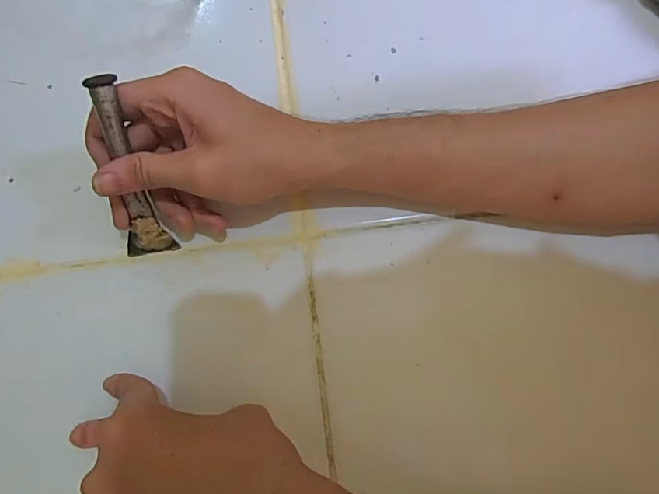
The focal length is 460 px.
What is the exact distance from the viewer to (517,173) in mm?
264

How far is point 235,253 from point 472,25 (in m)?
0.251

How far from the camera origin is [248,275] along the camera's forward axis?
297mm

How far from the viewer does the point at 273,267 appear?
299mm

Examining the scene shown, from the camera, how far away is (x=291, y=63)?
13.59 inches

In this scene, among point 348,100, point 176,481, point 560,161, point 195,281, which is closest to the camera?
point 176,481

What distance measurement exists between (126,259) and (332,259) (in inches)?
5.34

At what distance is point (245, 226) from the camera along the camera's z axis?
12.11 inches

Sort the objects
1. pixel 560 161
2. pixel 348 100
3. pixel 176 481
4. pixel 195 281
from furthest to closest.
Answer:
pixel 348 100 > pixel 195 281 > pixel 560 161 > pixel 176 481

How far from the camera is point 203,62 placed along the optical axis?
0.353 metres

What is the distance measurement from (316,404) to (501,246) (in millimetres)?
154

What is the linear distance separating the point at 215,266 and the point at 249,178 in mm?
72

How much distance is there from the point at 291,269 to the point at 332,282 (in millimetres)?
28

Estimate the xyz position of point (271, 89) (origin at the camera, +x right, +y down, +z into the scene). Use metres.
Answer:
(-0.044, -0.120, 0.353)

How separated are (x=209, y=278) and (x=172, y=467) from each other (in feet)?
0.471

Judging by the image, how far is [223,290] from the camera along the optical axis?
296 millimetres

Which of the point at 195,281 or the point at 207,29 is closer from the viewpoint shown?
the point at 195,281

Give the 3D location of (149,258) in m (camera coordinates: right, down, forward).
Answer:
(-0.118, 0.007, 0.303)

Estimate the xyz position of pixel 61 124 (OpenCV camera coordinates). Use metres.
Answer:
(-0.195, -0.089, 0.336)

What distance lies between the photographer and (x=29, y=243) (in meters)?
0.306

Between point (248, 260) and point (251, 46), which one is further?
point (251, 46)

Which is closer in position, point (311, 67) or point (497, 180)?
point (497, 180)

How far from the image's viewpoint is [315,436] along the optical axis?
10.49 inches
